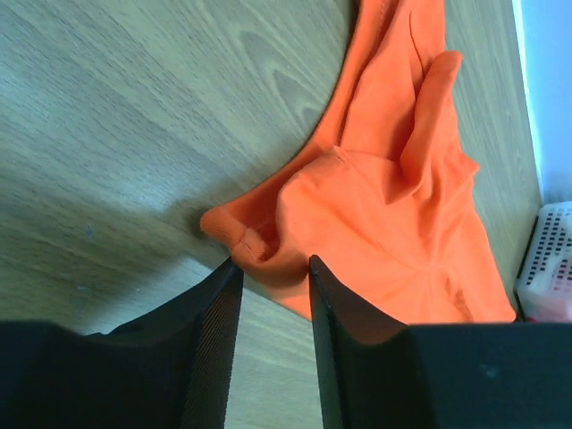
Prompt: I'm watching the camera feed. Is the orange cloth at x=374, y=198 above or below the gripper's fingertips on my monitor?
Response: above

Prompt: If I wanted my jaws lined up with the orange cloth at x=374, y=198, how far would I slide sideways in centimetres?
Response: 5.7 centimetres to the right

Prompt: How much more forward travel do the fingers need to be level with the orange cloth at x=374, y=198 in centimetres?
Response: 5.9 centimetres

